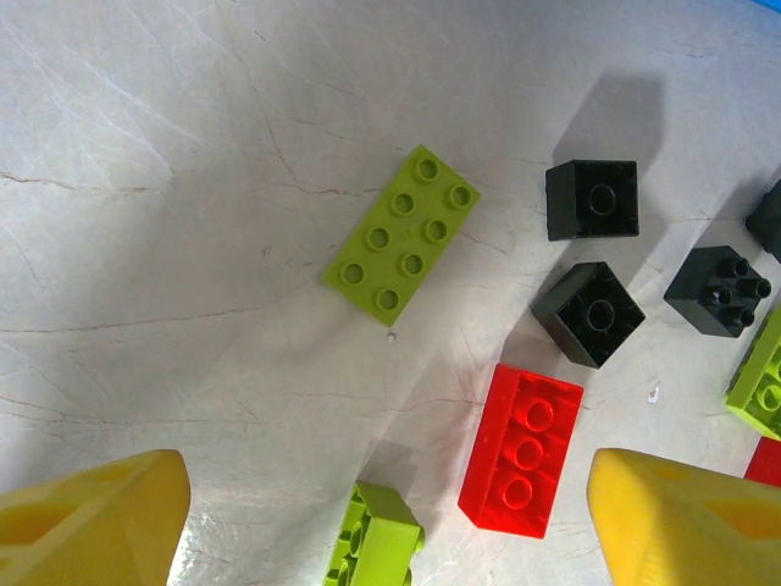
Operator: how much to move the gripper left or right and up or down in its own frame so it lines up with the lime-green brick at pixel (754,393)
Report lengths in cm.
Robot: 18.4 right and 7.5 down
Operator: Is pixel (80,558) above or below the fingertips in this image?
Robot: below
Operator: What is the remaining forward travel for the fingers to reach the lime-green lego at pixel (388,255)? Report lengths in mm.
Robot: 98
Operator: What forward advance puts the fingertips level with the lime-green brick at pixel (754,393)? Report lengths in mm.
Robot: 122
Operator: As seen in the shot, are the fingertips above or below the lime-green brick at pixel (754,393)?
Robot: below
